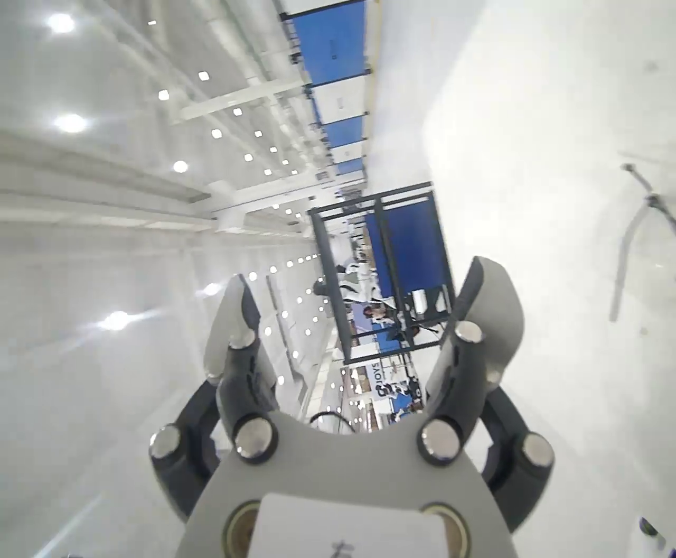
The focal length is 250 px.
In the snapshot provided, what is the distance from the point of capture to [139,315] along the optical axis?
3.59 metres

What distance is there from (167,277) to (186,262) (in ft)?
1.52

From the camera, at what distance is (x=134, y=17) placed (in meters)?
3.12

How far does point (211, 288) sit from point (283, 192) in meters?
2.43

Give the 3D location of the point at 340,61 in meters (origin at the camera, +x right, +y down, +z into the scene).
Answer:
(-0.066, -2.770, 3.297)

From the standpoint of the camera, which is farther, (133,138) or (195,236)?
(195,236)

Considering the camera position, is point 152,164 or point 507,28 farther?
point 152,164

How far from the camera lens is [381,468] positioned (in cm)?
5.4

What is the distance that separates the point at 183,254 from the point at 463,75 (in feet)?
16.68

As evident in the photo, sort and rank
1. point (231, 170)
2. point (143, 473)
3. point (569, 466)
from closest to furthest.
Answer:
point (569, 466) → point (143, 473) → point (231, 170)

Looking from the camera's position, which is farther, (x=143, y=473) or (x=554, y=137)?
(x=143, y=473)

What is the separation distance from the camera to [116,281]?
337.5 centimetres

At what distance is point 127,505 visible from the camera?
109.23 inches

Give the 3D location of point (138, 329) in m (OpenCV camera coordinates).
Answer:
(-3.041, 0.907, 3.530)

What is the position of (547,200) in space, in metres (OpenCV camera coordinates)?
(0.237, -0.079, 0.292)

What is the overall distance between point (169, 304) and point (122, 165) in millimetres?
2166

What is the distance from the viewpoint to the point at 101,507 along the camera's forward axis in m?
2.55

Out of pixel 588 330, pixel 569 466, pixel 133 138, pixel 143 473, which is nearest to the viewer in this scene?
pixel 588 330

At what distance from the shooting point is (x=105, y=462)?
2.78 metres

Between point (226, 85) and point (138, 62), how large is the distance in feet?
5.10

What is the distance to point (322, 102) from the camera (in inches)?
149.30

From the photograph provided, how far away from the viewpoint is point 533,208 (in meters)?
0.32

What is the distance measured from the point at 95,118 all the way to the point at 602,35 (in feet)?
15.52
